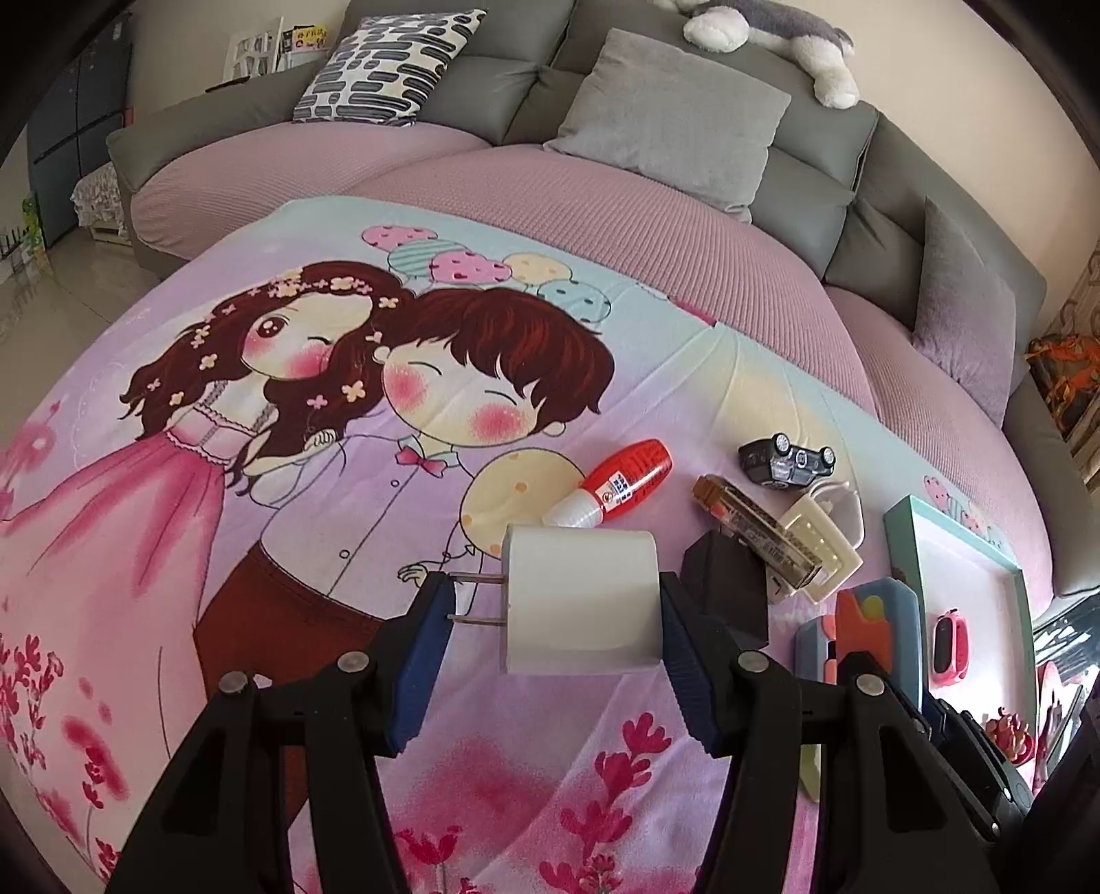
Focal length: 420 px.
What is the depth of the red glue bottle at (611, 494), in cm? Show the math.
Actual size: about 2.5 cm
Endpoints: (593, 471), (624, 511)
Size in the image = sqrt((624 - 593)^2 + (511 - 471)^2) = 51 px
Distance = focal length * actual size / size in the image = 420 * 2.5 / 51 = 20.6 cm
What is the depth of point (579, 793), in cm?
13.1
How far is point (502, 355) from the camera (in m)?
0.25
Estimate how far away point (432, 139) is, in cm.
62.2
